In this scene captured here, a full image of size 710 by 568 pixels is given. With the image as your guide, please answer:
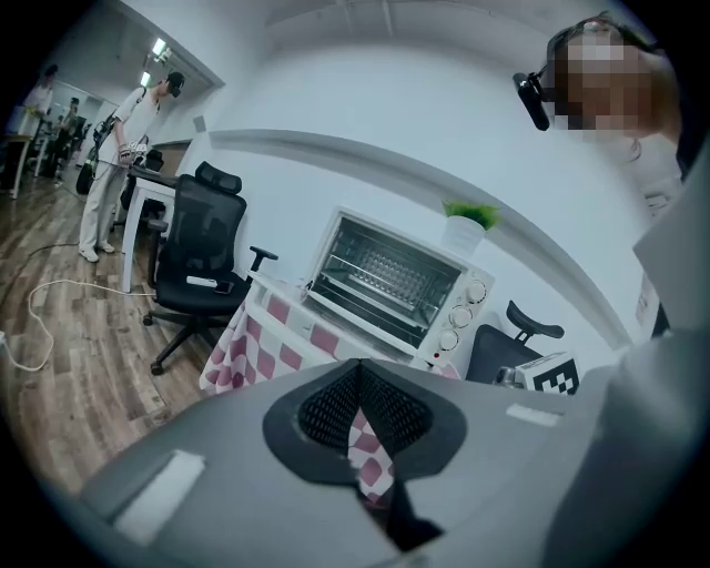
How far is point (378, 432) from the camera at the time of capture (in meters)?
0.08

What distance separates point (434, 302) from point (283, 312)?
0.40 m

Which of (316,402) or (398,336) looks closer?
(316,402)

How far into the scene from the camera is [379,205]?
95.3 centimetres

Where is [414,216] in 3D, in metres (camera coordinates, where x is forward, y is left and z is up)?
(0.909, -0.336, 0.373)

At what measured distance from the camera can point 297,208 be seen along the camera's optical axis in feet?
3.53

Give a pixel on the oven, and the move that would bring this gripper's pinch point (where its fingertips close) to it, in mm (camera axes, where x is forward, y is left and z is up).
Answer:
[395,282], offset (505, -138, 49)

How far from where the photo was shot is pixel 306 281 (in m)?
0.44

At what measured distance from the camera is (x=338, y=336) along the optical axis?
0.35 m

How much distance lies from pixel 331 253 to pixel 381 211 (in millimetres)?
645

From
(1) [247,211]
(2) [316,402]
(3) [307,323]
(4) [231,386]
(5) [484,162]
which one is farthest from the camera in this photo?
(1) [247,211]

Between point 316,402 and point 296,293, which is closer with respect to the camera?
point 316,402

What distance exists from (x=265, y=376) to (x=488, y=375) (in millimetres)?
899

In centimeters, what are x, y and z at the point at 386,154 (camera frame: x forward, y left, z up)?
(82.0, -17.3, 72.5)

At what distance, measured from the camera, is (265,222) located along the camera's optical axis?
1.14 metres

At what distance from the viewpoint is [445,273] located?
396mm

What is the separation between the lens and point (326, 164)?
1.02m

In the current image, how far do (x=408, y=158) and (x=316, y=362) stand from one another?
3.308 ft
